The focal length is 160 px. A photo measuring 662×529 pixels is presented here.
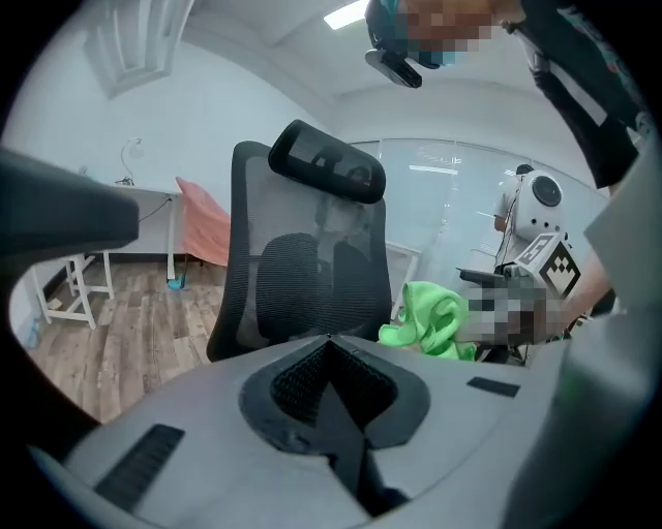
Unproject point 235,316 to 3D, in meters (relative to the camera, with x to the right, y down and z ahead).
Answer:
(-0.172, 0.102, 0.249)

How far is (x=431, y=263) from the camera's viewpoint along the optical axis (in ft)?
6.078

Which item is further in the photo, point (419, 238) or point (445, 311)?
point (419, 238)

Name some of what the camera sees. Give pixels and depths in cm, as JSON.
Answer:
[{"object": "cloth", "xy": [429, 320], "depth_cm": 17.2}]

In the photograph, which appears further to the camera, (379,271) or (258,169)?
(379,271)

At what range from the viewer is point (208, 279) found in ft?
4.384

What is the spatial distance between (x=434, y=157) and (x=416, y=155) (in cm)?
27.7

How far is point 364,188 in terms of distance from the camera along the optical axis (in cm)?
46.8

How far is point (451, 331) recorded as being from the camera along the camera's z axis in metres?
0.152

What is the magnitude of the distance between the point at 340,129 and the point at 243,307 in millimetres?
3611

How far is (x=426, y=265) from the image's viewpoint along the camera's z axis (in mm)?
1894

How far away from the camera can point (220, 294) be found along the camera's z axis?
114.9 cm

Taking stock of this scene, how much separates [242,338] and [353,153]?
57.8 cm

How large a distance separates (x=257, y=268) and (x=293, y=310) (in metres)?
0.116

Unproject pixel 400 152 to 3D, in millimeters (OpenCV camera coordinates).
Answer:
(1103, -1693, 2019)

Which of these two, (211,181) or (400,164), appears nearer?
(211,181)

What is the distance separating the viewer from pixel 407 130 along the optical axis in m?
1.901

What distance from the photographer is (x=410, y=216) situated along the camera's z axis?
2.014m
